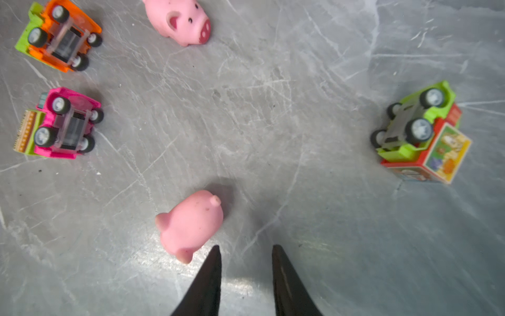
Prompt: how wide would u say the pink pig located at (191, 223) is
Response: ~0.029 m

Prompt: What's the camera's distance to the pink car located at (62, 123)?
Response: ~0.124 m

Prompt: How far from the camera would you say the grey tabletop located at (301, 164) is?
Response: ~0.131 m

